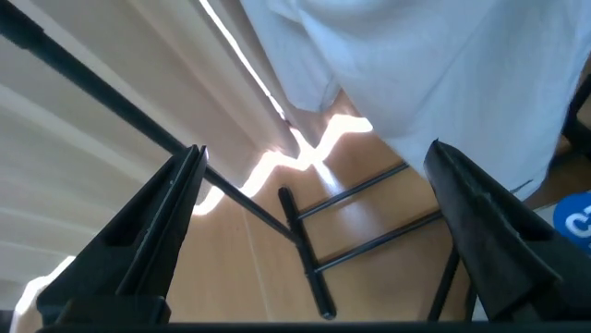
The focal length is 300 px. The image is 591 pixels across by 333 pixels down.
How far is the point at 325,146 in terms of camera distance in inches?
37.31

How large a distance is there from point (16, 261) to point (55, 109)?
69.5 cm

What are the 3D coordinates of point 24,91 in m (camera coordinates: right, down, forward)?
(-0.471, -0.131, 0.523)

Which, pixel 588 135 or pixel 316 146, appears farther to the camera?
pixel 316 146

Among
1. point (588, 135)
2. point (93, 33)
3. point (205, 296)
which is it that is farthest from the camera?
point (205, 296)

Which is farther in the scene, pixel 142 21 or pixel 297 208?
pixel 297 208

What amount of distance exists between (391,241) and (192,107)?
576mm

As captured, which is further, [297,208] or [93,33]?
[297,208]

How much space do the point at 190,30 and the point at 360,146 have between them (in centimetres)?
57.1

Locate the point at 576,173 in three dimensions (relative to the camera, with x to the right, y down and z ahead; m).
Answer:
(0.632, 0.018, 0.662)

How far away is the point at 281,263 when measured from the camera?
0.837 m

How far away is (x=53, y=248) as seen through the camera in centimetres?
93.9

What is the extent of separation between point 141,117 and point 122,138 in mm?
369

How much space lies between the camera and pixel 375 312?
70.0 centimetres

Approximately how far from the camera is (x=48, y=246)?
0.922 m

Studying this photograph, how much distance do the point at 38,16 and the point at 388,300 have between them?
847 millimetres

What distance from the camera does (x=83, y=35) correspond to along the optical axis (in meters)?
0.483

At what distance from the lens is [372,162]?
871 mm

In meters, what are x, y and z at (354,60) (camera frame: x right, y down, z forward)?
(0.074, -0.126, 0.360)

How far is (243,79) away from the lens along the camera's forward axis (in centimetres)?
61.8

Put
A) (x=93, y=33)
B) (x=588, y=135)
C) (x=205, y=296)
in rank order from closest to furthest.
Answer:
(x=93, y=33), (x=588, y=135), (x=205, y=296)

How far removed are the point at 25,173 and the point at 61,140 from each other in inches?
5.73

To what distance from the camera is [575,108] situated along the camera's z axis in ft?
2.255
